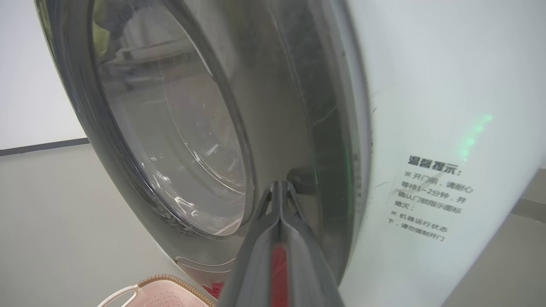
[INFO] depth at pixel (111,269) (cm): 52.9
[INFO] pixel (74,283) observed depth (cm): 51.4
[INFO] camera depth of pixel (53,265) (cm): 54.2
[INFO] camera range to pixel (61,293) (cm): 49.0
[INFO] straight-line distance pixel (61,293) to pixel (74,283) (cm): 3.3
